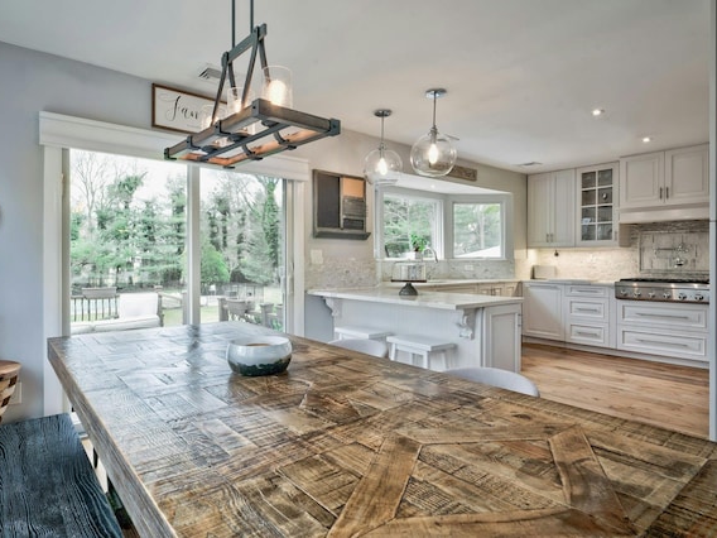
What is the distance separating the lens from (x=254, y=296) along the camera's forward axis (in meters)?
3.68

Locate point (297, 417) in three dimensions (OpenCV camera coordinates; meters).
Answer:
(-0.15, 0.36, 1.07)

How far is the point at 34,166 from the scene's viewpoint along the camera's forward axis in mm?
2600

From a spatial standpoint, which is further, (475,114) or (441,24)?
(475,114)

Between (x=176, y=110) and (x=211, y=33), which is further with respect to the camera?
(x=176, y=110)

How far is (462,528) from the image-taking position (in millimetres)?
619

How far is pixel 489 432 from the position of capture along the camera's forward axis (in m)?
0.98

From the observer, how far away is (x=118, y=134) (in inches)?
112

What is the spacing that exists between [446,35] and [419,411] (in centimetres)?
213

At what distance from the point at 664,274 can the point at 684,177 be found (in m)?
1.21

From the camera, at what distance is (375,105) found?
3559mm

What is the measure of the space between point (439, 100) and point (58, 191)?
2701mm

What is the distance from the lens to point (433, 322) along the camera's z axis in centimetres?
334

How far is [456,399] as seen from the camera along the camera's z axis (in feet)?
3.98

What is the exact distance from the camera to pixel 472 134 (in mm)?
4352

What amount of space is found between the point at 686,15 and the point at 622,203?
3496 millimetres

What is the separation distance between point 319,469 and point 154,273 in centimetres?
275

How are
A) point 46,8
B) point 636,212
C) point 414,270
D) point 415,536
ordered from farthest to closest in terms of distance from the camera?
point 636,212 > point 414,270 > point 46,8 > point 415,536

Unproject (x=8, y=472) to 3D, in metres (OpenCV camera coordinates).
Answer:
(-1.12, 0.65, 1.39)

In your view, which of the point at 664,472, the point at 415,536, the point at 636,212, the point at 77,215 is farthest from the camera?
the point at 636,212

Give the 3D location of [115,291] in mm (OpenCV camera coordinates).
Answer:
(-1651, 150, 2974)

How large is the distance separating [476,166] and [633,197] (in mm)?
1833

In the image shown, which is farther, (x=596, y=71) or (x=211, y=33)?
(x=596, y=71)
